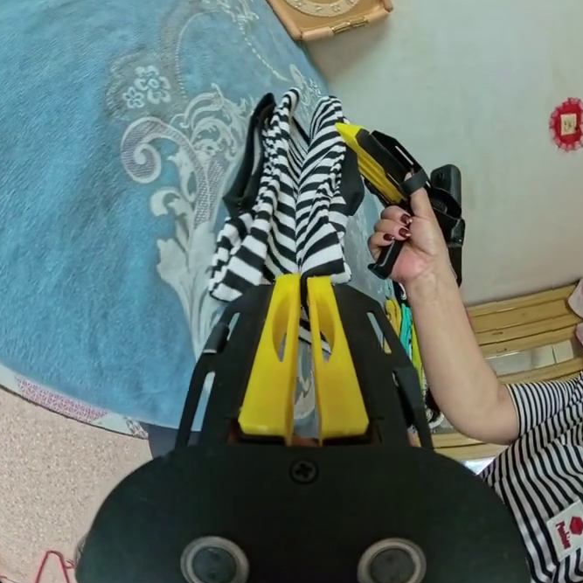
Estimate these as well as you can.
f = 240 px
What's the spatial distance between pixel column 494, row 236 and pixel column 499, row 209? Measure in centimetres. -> Around 22.7 centimetres
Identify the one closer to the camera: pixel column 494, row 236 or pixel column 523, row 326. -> Pixel column 494, row 236
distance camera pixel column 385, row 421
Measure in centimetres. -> Around 6.1 centimetres
